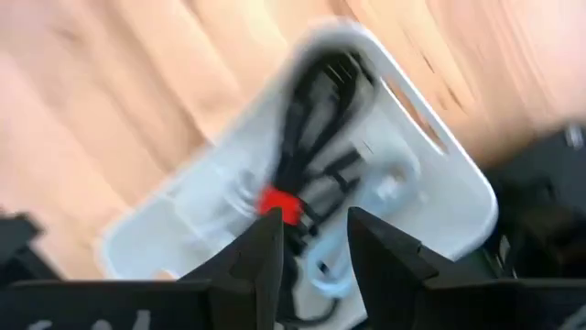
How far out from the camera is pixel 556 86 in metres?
0.21

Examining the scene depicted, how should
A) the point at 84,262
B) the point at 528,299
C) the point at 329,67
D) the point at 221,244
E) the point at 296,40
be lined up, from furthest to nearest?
the point at 84,262 → the point at 221,244 → the point at 296,40 → the point at 329,67 → the point at 528,299

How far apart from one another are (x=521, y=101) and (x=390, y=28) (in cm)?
10.8

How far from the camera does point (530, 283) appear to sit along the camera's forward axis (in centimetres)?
3.6

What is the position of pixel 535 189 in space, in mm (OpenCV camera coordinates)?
(144, 13, 173)

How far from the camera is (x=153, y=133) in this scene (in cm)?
23.0

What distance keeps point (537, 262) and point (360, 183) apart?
0.11m

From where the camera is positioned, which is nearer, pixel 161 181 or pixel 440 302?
pixel 440 302

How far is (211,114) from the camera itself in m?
0.22

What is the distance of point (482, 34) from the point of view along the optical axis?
0.20 metres

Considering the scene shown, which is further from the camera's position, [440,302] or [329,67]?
[329,67]

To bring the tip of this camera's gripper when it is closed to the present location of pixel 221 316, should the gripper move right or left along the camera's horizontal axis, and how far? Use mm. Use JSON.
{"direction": "left", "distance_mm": 20}

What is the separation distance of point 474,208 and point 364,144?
88 millimetres

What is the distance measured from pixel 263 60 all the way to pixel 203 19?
0.05m

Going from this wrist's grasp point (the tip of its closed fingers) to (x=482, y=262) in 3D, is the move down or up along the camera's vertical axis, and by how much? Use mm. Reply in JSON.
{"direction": "down", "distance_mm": 54}

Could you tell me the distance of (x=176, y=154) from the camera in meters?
0.23

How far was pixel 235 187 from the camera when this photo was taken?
230mm

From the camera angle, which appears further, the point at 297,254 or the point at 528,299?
the point at 297,254

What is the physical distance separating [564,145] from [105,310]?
25.9cm

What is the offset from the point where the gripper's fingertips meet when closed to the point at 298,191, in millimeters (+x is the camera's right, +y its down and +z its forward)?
(-6, -4, 69)

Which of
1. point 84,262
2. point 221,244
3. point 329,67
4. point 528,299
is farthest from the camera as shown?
point 84,262

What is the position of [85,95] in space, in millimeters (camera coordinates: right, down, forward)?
(-157, -54, 224)

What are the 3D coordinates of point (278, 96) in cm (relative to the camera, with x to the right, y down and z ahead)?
(-0.9, -5.1, 21.5)

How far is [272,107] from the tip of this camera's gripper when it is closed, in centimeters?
12.6

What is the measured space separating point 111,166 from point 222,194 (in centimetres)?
9.4

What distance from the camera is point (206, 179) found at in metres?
0.23

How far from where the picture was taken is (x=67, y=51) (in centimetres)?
21.6
